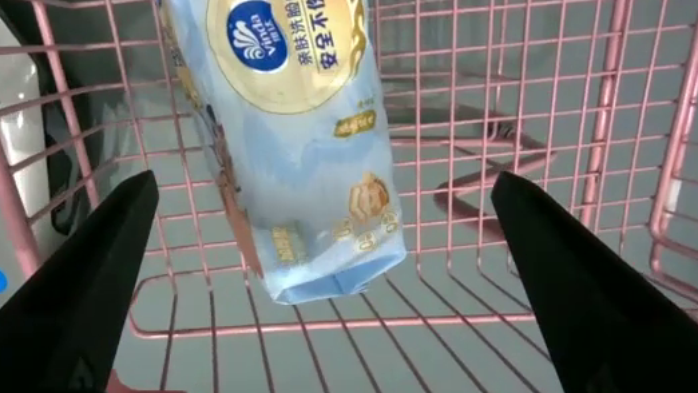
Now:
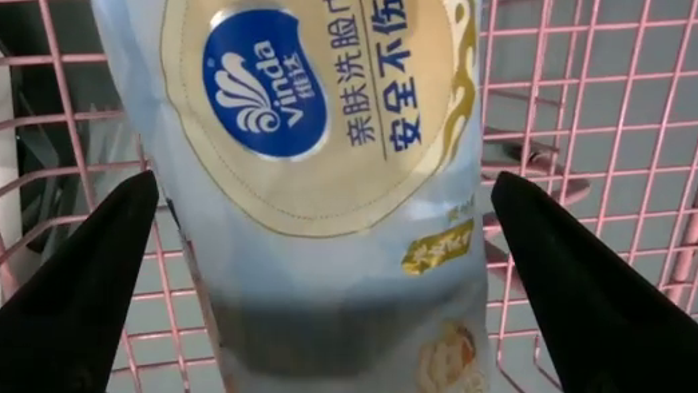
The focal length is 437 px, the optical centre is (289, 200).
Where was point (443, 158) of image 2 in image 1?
[350, 73]
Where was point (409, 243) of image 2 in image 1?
[337, 121]
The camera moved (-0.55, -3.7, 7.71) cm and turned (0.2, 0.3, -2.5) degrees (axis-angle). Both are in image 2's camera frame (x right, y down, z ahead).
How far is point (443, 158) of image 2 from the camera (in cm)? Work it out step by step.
Match in image 1: (350, 73)
Lens distortion: small
Without the rotation = (350, 73) rotated by (-0.2, -0.3, 2.5) degrees = (353, 77)
Shift in x = 353 - 443 = -90 px
Pixels from centre = 353 - 289 = 64 px
Depth = (focal length * move right - pixels from centre * move ahead) / shift = (437 * (-0.55) - 64 * 7.71) / (-90) = (-240.35 - 493.44) / (-90) = -733.79 / (-90) = 8.2 cm
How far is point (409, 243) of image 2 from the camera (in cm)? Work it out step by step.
Match in image 1: (337, 121)
Lens distortion: small
Without the rotation = (337, 121) rotated by (-0.2, -0.3, 2.5) degrees = (338, 125)
Shift in y = 125 - 243 = -118 px
Pixels from centre = 125 - 200 = -75 px
Depth = (focal length * move down - pixels from centre * move ahead) / shift = (437 * (-3.7) - (-75) * 7.71) / (-118) = (-1616.9 - (-578.25)) / (-118) = -1038.65 / (-118) = 8.8 cm
